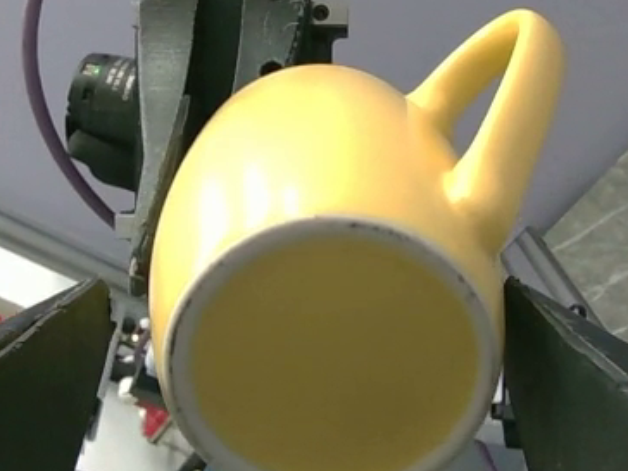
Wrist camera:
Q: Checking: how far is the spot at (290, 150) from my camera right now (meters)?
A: approximately 0.119 meters
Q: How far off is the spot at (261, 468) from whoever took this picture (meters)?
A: approximately 0.124 meters
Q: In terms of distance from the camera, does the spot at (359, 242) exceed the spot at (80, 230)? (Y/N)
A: N
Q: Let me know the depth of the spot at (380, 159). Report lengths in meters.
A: approximately 0.117 meters
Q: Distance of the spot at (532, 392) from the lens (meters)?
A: approximately 0.125 meters
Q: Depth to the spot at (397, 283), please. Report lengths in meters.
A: approximately 0.108 meters
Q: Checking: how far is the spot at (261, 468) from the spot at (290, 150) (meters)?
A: approximately 0.057 meters
